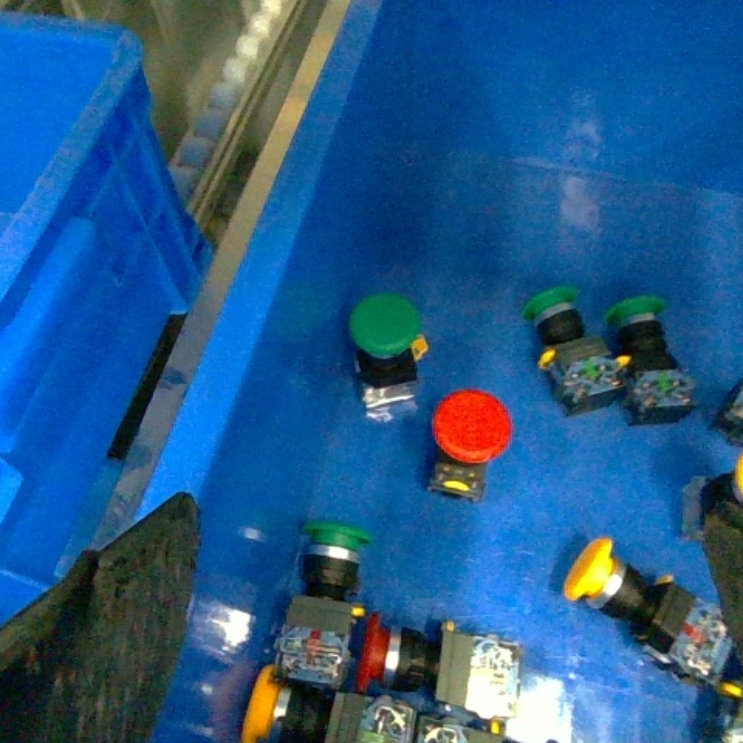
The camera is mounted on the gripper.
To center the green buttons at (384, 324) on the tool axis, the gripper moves 10 mm left and 70 mm down.
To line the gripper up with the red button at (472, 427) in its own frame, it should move 33 mm right and 101 mm down.
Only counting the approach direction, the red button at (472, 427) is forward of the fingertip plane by 172 mm.
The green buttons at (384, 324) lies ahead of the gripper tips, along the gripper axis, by 223 mm.
